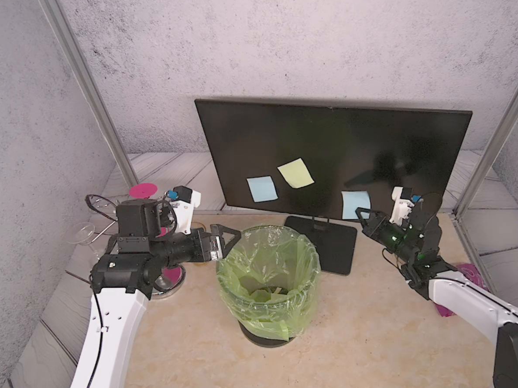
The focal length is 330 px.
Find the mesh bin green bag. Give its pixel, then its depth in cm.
(268, 274), 89.2 cm
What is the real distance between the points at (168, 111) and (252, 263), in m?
0.53
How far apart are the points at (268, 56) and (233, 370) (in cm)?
82.8
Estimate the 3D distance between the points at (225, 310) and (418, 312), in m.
0.58
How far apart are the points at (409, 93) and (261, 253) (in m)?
0.62
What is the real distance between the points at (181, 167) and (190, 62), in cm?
34.9
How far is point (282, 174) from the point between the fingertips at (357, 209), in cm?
22.0
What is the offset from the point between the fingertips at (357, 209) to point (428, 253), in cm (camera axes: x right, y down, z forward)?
11.0, 10.4, -16.6
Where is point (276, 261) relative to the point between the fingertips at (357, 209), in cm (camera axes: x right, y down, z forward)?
-20.7, 13.6, 3.3
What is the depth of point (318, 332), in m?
0.93
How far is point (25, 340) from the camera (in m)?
0.69
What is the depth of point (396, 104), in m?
0.95
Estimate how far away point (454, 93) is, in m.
0.93
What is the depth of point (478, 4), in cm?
77.8
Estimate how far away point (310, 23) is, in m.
0.81
